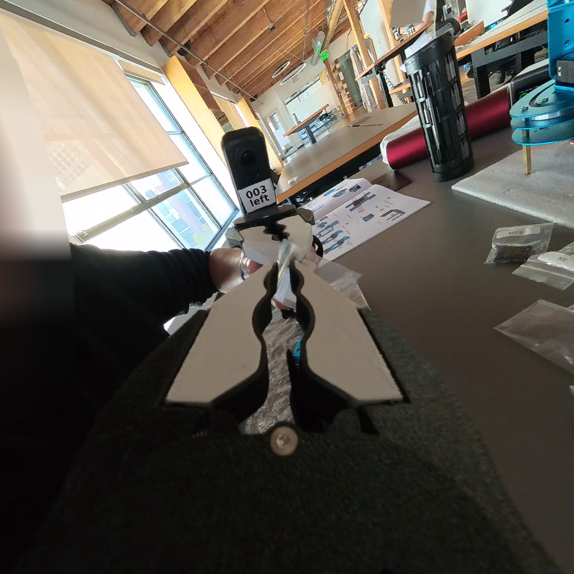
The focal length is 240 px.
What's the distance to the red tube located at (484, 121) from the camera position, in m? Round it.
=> approximately 0.42 meters
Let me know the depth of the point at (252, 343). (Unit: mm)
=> approximately 80 millimeters
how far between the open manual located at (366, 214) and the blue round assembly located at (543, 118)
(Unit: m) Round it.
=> approximately 0.24 meters
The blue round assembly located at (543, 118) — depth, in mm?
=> approximately 242 millimeters
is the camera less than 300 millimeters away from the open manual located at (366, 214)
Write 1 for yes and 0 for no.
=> 0
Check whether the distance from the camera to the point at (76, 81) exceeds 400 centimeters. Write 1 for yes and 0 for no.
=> 0
